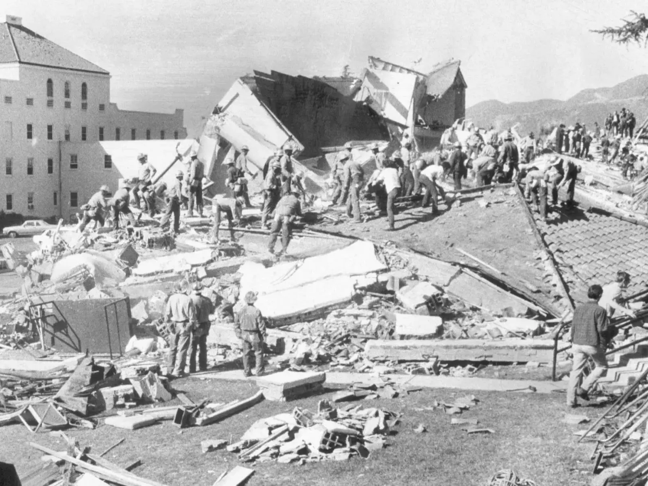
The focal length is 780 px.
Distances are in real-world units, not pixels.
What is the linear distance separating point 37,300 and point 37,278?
389 centimetres

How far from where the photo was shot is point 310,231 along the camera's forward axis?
62.6ft

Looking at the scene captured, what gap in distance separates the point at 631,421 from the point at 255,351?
6.19 metres

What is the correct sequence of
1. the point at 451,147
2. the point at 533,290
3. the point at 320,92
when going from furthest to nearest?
the point at 320,92 > the point at 451,147 > the point at 533,290

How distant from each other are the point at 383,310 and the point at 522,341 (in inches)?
125

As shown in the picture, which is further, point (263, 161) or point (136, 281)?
point (263, 161)

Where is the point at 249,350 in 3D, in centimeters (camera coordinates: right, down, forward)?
(-119, 172, 1250)

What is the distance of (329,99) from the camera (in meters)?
34.7

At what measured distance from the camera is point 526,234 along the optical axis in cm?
1795

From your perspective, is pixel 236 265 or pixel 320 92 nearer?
pixel 236 265

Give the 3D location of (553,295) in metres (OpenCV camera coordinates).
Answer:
(4.45, 1.02, 15.38)

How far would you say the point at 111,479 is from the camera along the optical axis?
809cm

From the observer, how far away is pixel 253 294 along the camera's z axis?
40.0ft

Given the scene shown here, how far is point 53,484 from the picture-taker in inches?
320

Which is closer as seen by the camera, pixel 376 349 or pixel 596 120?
pixel 376 349

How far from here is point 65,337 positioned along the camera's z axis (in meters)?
15.4

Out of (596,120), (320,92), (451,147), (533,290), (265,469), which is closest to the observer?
(265,469)

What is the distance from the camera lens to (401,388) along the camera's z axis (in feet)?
37.1

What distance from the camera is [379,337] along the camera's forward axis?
45.6 feet

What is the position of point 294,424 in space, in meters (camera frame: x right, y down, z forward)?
(-0.35, 2.14, 9.21)

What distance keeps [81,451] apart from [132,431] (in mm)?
1149

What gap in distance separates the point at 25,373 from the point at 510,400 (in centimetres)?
772

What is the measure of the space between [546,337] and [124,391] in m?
6.82
